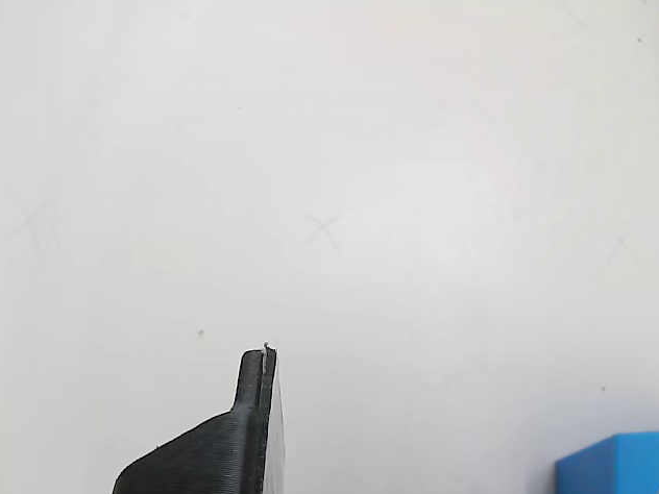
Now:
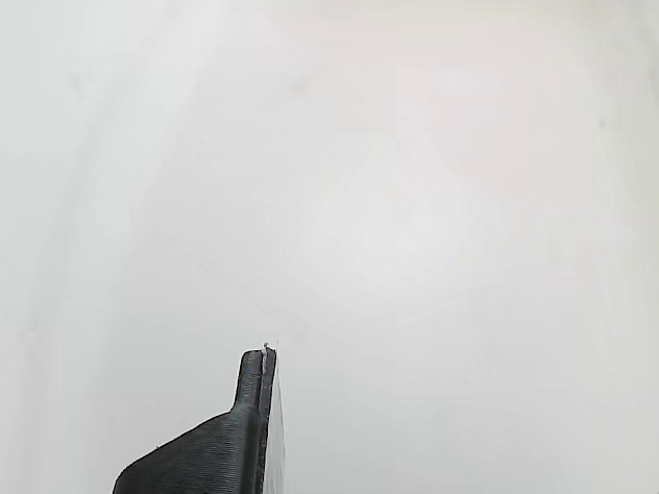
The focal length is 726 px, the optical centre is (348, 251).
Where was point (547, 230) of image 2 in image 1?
[571, 109]
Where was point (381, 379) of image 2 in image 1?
[391, 241]
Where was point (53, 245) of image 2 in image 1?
[59, 112]
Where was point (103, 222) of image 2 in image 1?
[112, 90]
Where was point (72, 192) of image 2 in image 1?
[84, 64]
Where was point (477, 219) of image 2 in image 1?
[496, 93]
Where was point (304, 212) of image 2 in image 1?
[317, 79]
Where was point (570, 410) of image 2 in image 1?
[601, 288]
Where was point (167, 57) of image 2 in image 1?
out of view
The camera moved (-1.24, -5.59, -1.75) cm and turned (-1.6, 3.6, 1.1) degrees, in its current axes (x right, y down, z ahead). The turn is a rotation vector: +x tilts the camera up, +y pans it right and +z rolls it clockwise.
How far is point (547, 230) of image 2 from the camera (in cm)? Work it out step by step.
Same point in image 1: (571, 109)
Lens distortion: too large to triangulate
Estimated depth ≈ 28.5 cm
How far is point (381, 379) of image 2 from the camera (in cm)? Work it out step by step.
Same point in image 1: (391, 241)
Lens distortion: small
Corrected for the turn = (391, 241) rotated by (1.6, -3.6, -1.1) degrees = (345, 220)
Parallax in y = 220 − 379 = -159 px
Pixels from centre = 220 − 251 = -31 px
Depth = (focal length × move down − pixels from centre × move ahead) ÷ parallax = (726 × (-5.59) − (-31) × (-1.75)) ÷ (-159) = (-4058.34 − 54.25) ÷ (-159) = -4112.59 ÷ (-159) = 25.9 cm
